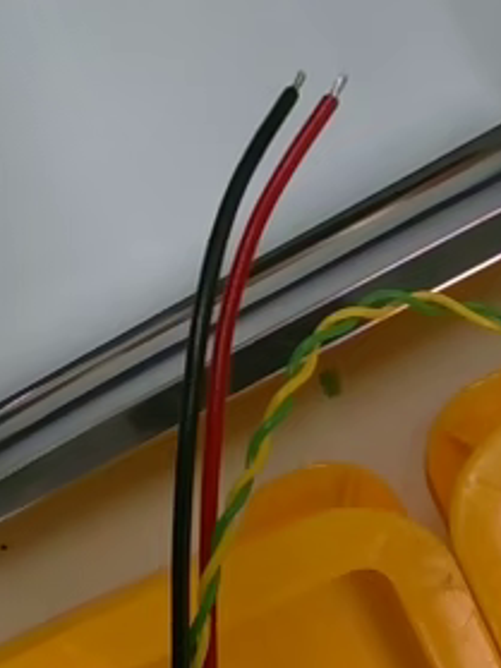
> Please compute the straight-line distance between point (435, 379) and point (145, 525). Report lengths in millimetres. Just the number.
96
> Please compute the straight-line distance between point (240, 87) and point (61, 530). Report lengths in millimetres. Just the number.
138
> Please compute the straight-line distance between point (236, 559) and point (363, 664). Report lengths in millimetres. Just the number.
97
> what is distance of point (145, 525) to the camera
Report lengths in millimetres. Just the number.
283
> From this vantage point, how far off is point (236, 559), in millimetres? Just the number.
214
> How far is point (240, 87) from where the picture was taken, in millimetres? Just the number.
262
